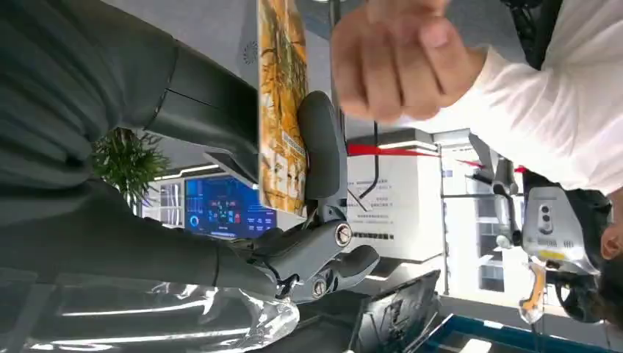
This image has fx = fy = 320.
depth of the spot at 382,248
approx. 537 cm
